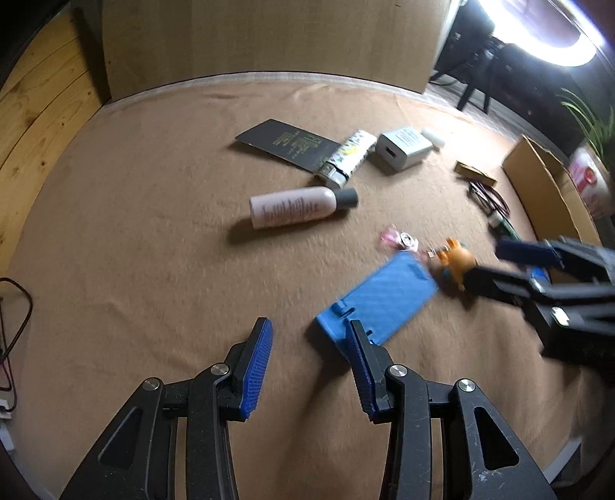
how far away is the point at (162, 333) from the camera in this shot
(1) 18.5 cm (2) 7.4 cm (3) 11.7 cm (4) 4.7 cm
(3)
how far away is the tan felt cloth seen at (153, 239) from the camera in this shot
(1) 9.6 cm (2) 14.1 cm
(2)
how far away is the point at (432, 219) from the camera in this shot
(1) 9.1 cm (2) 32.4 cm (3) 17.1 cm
(3)
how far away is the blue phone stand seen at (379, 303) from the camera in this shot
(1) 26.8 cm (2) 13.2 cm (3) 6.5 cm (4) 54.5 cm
(2)
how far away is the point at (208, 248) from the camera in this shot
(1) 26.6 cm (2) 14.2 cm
(2)
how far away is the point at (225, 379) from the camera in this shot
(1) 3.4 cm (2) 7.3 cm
(2)
